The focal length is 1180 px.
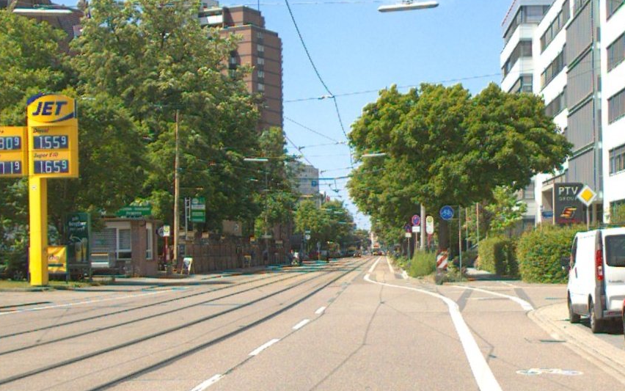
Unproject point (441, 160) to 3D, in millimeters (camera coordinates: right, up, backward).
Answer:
(5858, 1514, -53573)

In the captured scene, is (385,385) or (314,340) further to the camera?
(314,340)

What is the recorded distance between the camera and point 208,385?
13853 millimetres

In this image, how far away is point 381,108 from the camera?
2284 inches

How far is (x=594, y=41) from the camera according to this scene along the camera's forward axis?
7617 cm

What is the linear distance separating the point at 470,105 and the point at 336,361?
131ft

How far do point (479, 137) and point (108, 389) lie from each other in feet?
135

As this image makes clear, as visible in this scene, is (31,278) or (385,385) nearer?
(385,385)

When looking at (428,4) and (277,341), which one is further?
(428,4)

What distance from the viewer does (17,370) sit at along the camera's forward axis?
53.6 ft

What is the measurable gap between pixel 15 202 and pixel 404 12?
29.1m

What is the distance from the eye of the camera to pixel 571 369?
1590 cm

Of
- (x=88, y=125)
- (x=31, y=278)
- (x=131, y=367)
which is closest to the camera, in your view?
(x=131, y=367)

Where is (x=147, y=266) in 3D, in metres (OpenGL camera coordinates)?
(-10.28, -4.26, -74.90)

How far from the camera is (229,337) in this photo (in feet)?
71.8

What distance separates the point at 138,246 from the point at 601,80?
30970mm

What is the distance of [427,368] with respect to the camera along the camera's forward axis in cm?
1603

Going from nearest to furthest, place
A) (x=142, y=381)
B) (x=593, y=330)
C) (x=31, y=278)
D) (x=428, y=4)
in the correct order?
(x=142, y=381), (x=593, y=330), (x=428, y=4), (x=31, y=278)

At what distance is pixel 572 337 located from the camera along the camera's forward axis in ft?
71.0

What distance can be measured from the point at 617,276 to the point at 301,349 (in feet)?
21.9

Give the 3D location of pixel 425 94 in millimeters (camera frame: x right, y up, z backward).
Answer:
(5422, 4613, -56790)

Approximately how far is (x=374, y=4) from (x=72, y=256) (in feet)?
97.0

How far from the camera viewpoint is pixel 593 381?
14285mm
